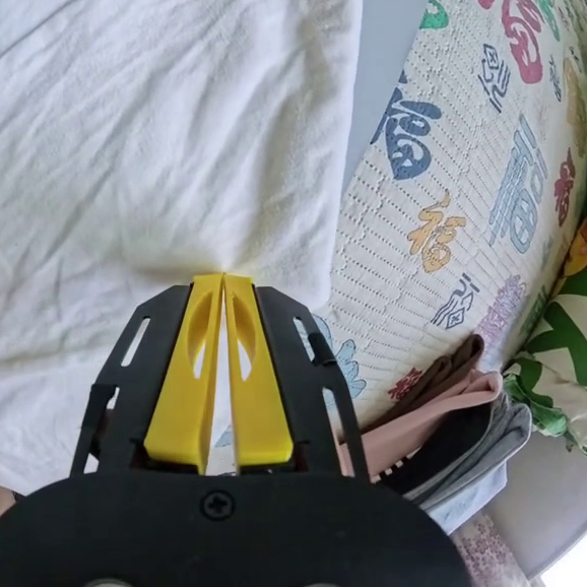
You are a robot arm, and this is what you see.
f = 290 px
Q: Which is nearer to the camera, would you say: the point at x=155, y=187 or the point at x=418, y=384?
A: point at x=155, y=187
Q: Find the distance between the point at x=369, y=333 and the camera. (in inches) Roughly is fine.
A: 12
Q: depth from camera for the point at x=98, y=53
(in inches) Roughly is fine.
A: 4
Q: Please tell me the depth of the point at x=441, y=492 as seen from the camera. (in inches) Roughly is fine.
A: 13
